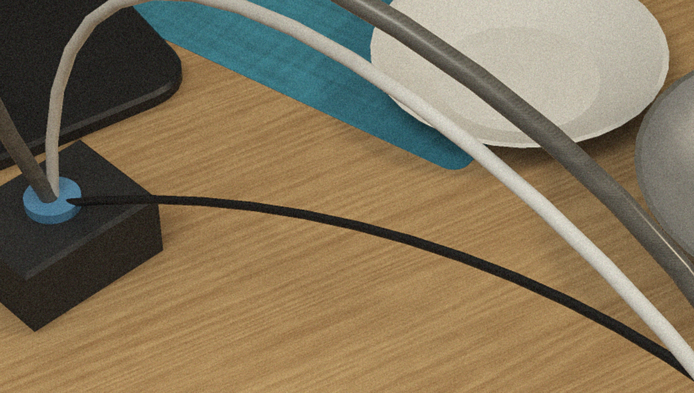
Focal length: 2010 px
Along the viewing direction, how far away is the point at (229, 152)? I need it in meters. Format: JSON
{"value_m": 0.98}
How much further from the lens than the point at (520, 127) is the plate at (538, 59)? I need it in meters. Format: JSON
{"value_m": 0.40}
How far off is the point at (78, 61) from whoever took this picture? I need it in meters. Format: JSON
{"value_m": 1.01}
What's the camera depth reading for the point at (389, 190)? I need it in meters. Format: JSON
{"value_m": 0.96}
